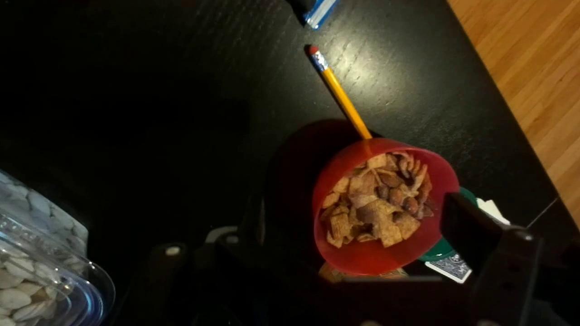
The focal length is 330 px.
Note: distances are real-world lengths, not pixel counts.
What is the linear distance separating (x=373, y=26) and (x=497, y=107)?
0.517 ft

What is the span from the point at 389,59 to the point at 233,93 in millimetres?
127

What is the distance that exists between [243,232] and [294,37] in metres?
0.16

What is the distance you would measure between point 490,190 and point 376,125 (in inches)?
6.59

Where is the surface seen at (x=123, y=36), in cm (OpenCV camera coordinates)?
(-10.3, -7.8, 20.3)

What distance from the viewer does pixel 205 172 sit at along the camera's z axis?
25.3 centimetres

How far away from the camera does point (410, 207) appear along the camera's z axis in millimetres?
272

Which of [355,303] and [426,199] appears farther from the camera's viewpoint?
[426,199]

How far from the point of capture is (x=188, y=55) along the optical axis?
0.715ft

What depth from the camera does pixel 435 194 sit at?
27.2 centimetres

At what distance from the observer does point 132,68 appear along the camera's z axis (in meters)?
0.21

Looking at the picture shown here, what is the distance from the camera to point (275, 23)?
22.8 cm

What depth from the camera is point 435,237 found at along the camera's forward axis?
0.28 metres

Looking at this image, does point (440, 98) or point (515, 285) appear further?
point (440, 98)

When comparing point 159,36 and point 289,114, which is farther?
point 289,114

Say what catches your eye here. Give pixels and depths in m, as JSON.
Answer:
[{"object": "pencil", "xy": [340, 94], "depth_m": 0.254}]

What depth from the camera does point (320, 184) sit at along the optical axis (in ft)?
0.83

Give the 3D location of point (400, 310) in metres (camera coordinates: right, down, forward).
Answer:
(0.028, 0.037, 0.084)
